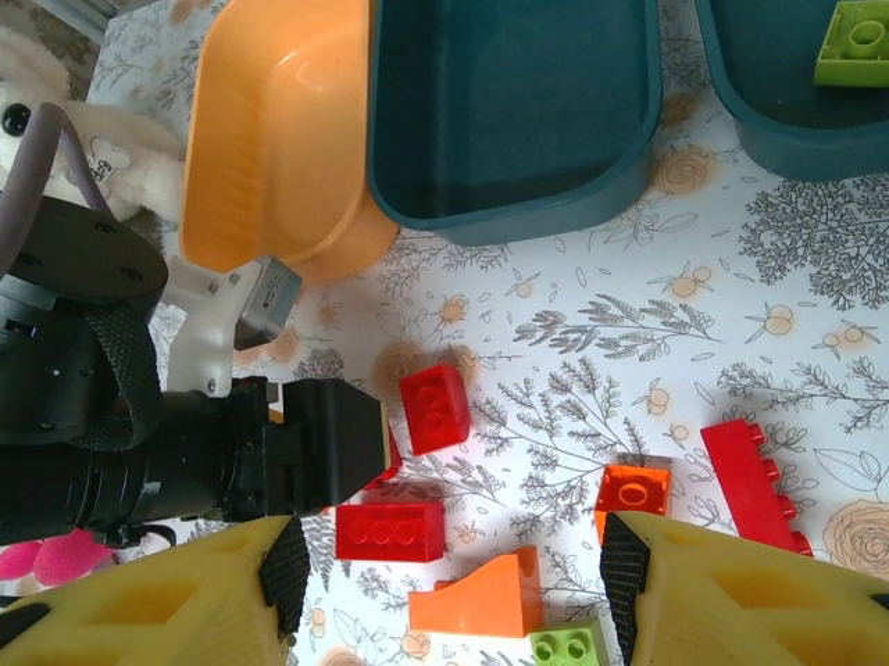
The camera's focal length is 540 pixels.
### Write the position of the orange wedge relative to the camera as x, y, z, in millimeters, using the axes x right, y down, z forward.
16, 135, 268

